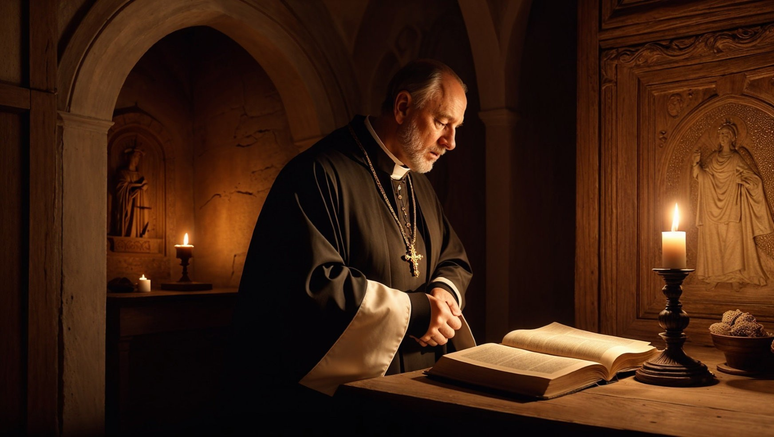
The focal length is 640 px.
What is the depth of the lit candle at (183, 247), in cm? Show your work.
Endpoints: (185, 232), (185, 259)
Real size: about 21.1 cm
Apparent size = 259 - 232 = 27 px
Depth = focal length * real size / apparent size = 640 * 21.1 / 27 = 500.1 cm
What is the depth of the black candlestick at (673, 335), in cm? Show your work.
Endpoints: (676, 269), (676, 387)
Real size: about 32.2 cm
Apparent size = 387 - 269 = 118 px
Depth = focal length * real size / apparent size = 640 * 32.2 / 118 = 174.6 cm
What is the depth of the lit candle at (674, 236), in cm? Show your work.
Endpoints: (675, 202), (675, 269)
Real size: about 17.3 cm
Apparent size = 269 - 202 = 67 px
Depth = focal length * real size / apparent size = 640 * 17.3 / 67 = 165.3 cm
